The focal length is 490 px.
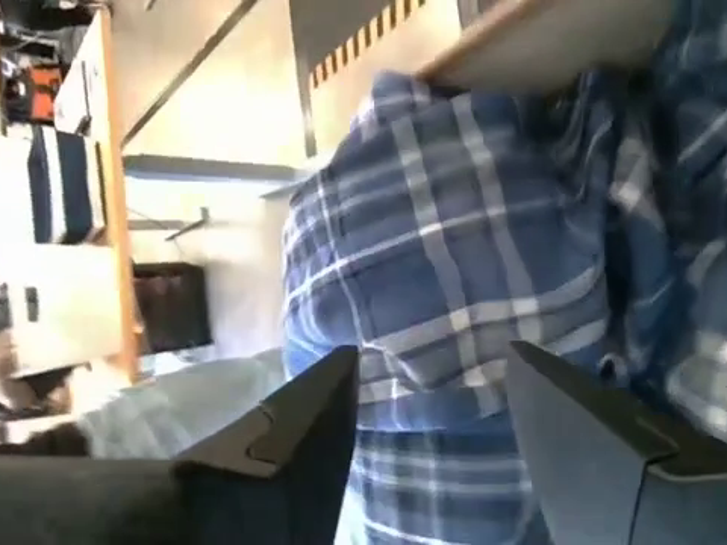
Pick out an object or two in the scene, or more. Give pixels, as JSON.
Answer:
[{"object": "plaid shirt", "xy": [509, 288]}]

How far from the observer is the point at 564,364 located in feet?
0.294

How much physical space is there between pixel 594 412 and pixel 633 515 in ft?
0.046

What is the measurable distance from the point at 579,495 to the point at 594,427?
0.044 ft

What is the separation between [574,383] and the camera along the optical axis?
0.080m

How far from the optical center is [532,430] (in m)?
0.090

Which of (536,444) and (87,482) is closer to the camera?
(87,482)

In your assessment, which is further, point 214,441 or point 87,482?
point 214,441

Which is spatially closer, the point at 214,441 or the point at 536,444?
the point at 214,441

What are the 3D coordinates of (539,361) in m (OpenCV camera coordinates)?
(0.034, 0.017, 0.091)

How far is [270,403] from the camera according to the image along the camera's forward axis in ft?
0.245

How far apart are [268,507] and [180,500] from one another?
0.051 feet

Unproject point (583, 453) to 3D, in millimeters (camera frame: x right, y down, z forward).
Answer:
(33, 27, 71)

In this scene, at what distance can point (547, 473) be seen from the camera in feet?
0.275

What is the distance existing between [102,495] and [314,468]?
3.4cm

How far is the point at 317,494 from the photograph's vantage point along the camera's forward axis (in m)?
0.067

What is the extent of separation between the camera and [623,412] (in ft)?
0.225

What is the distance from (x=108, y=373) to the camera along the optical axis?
4.367 feet
